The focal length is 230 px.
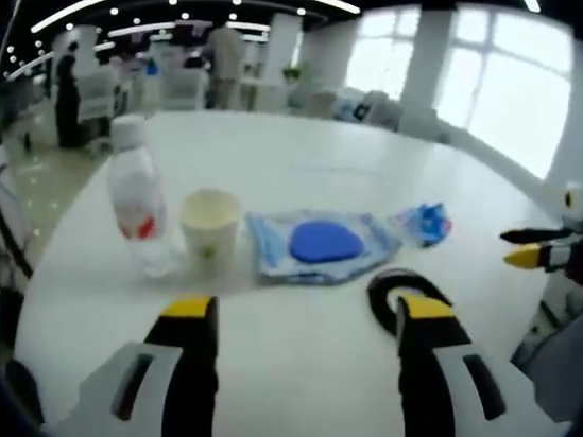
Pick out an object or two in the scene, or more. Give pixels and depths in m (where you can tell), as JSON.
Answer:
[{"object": "coiled black cable", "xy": [390, 295]}, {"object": "white table", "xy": [308, 169], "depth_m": 0.524}, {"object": "clear water bottle", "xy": [135, 206]}, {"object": "small blue packet", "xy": [426, 221], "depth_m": 0.372}, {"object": "paper cup", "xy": [209, 224]}, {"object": "blue disc", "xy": [323, 243], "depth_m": 0.299}]

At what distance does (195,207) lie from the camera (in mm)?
221

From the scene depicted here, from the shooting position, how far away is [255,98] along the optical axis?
2603 mm

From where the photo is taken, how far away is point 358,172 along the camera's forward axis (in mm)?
565

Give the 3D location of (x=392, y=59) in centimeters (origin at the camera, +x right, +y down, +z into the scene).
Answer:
(156.9, -250.4, 266.4)

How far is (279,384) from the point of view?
158 mm

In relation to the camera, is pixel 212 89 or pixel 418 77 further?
pixel 418 77

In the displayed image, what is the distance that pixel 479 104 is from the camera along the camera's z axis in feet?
5.18

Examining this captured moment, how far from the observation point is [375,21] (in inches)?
107.06

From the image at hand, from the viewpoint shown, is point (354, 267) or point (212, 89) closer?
point (354, 267)

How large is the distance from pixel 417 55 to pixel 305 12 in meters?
3.29

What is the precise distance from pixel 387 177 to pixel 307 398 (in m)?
0.57

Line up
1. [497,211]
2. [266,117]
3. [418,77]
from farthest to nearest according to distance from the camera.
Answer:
1. [418,77]
2. [266,117]
3. [497,211]

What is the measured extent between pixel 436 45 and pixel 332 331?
3360mm

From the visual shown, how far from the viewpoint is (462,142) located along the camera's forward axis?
74.79 inches

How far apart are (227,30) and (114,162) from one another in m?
2.53

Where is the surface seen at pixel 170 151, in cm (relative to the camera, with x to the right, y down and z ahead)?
(-30.3, -16.2, 48.6)

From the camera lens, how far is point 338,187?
0.47 meters
